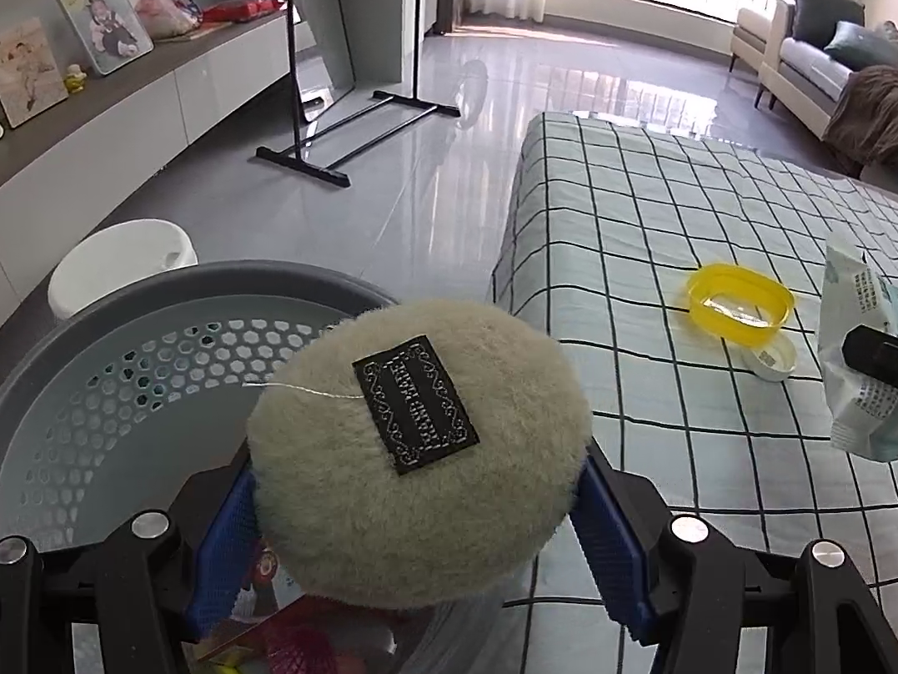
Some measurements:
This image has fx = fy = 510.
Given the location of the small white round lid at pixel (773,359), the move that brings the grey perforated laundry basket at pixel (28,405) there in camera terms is 42.9 cm right, 2.0 cm up and 4.8 cm forward.
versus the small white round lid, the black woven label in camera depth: closer
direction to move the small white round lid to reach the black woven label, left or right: left
